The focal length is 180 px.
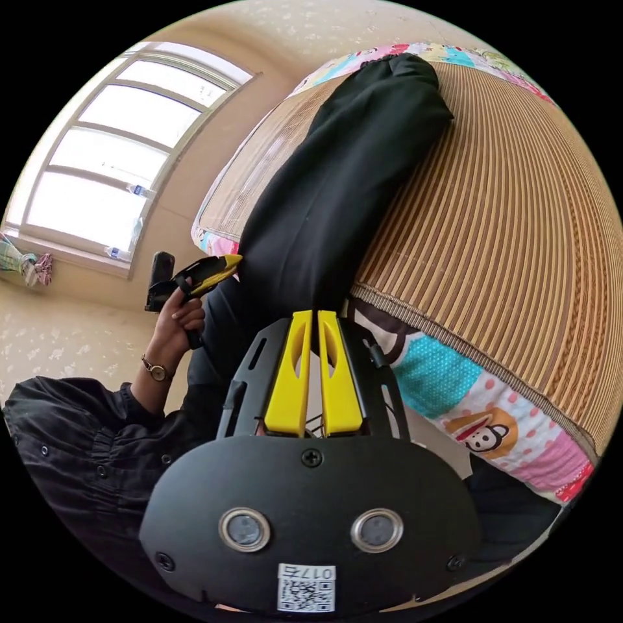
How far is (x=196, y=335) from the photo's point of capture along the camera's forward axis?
0.278m

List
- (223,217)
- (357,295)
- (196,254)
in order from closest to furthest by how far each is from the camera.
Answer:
(357,295)
(223,217)
(196,254)

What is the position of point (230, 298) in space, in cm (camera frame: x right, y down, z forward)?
(-18.8, -4.3, 39.6)

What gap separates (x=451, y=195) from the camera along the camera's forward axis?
0.133 m

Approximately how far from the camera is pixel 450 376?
0.415ft

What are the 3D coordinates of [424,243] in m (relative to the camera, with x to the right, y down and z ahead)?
(0.109, -0.071, 0.149)

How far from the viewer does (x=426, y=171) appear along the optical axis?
14.9 centimetres

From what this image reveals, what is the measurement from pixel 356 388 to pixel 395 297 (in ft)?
0.383

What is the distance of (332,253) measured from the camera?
0.170 metres

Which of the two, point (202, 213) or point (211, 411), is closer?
point (211, 411)

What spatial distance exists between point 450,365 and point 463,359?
0.041 ft

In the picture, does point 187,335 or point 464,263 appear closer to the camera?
point 464,263

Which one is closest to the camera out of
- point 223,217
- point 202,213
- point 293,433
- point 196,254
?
point 293,433

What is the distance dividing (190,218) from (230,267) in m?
1.267

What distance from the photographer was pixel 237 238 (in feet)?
1.275

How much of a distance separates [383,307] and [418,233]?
84 millimetres

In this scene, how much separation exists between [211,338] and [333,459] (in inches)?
15.97

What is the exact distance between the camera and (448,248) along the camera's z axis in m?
0.135

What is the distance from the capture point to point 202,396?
0.327m

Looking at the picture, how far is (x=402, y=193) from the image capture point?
165 mm

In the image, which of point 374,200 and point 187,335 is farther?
point 187,335

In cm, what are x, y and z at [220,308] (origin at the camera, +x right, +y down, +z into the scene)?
(-21.2, -2.1, 39.7)

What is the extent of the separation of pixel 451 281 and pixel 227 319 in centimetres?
40.5
